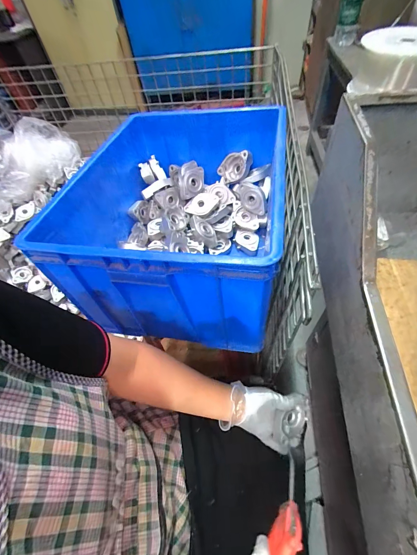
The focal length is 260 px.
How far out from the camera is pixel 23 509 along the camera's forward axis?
0.171 metres

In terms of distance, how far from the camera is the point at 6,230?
3.541ft

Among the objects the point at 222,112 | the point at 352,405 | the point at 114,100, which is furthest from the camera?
the point at 114,100

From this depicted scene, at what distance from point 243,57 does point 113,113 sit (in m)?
0.575

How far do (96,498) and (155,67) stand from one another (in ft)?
3.911

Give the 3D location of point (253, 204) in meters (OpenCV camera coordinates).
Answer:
(0.125, -0.204, 0.727)

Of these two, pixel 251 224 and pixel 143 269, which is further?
pixel 251 224

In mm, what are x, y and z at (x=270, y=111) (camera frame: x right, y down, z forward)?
(156, -419, 658)

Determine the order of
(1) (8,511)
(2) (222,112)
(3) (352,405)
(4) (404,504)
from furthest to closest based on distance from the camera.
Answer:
1. (2) (222,112)
2. (3) (352,405)
3. (4) (404,504)
4. (1) (8,511)

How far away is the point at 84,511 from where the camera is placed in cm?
21.0

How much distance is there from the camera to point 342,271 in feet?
1.377

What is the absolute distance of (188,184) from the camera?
736 millimetres

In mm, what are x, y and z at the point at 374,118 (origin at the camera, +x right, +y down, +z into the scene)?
(298, -284, 466)

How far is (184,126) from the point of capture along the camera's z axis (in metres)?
0.708

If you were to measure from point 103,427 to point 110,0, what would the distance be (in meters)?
2.248

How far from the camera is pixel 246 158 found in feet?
2.228

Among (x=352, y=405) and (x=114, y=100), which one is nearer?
(x=352, y=405)

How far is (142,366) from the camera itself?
37.7 centimetres

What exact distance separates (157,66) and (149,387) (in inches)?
42.36

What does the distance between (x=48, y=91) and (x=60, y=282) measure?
1.049 m

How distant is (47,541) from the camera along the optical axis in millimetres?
180

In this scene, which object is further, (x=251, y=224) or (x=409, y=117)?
(x=251, y=224)

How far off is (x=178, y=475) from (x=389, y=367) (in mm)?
355
